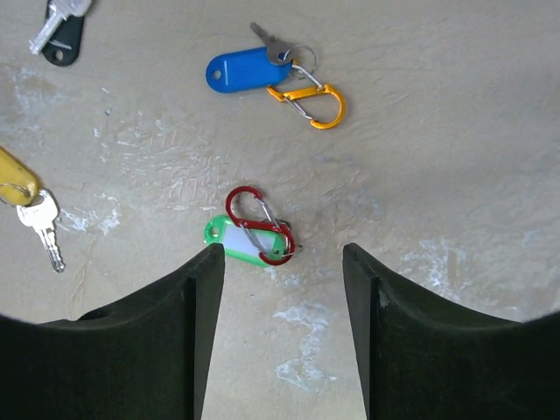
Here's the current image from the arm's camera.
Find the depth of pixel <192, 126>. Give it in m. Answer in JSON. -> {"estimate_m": 0.201}
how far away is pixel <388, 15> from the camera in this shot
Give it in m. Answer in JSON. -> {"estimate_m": 0.184}
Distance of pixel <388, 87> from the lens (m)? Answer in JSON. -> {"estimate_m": 0.188}
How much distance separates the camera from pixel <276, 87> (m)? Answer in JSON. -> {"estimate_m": 0.193}
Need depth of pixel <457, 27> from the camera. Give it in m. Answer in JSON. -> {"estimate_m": 0.181}
